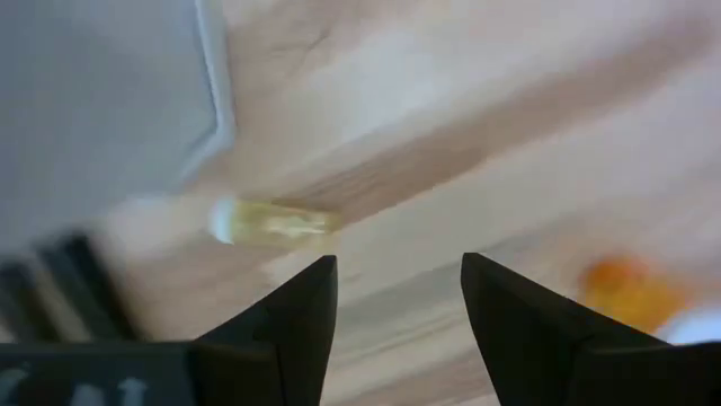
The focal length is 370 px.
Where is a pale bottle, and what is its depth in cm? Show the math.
Pixel: (270, 221)
Opposite edges: (210, 218), (333, 231)
Size in the image = √((333 - 210)² + (231 - 218)²) = 124 px
True size ≈ 7.9 cm
Depth = focal length × true size / size in the image = 370 × 7.9 / 124 = 23.6 cm
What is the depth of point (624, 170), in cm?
19.8
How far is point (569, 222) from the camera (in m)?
0.21
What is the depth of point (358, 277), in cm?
22.6
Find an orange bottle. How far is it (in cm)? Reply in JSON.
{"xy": [631, 290], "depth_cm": 20.8}
